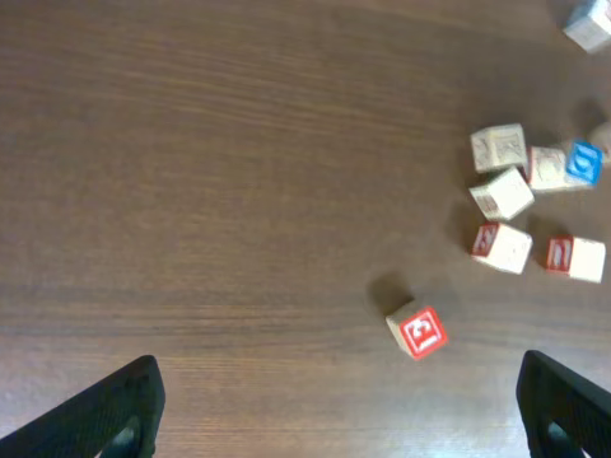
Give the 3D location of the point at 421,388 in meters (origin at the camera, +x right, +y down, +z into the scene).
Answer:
(0.095, 0.130, 0.327)

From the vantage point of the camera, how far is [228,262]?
0.31 meters

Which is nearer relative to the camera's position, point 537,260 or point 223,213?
point 223,213

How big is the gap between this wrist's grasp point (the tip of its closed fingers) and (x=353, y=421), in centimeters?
25.5

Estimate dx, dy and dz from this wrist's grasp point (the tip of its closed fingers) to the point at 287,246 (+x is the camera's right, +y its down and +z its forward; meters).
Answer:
(-0.021, -0.021, 0.222)

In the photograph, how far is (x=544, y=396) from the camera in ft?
0.26

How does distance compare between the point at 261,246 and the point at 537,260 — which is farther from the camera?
the point at 537,260

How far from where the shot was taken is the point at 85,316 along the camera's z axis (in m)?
0.30

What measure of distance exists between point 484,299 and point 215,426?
0.765 ft

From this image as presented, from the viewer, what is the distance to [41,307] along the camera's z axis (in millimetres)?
297

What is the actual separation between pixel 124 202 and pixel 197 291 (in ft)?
0.27

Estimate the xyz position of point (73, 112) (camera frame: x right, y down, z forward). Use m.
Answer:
(-0.161, -0.081, 0.301)

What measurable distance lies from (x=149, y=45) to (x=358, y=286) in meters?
0.24

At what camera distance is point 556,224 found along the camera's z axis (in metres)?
0.34

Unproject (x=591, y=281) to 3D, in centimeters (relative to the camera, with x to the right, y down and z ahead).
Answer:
(25.6, 4.8, 34.6)

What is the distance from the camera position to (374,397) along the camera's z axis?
32.2 centimetres

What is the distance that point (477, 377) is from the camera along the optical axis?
0.33m

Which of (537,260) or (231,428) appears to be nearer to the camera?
(231,428)

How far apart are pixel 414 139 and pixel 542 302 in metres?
0.18

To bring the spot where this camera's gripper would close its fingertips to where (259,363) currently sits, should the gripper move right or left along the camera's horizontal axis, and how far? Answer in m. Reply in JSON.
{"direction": "left", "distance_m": 0.042}

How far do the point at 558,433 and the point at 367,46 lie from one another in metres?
0.31

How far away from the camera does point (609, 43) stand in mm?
353

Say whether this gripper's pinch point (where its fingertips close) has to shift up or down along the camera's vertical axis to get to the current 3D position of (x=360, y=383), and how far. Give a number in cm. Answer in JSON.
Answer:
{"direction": "down", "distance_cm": 8.8}

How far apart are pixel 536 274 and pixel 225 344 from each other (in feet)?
0.86

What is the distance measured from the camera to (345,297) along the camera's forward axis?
0.32 metres
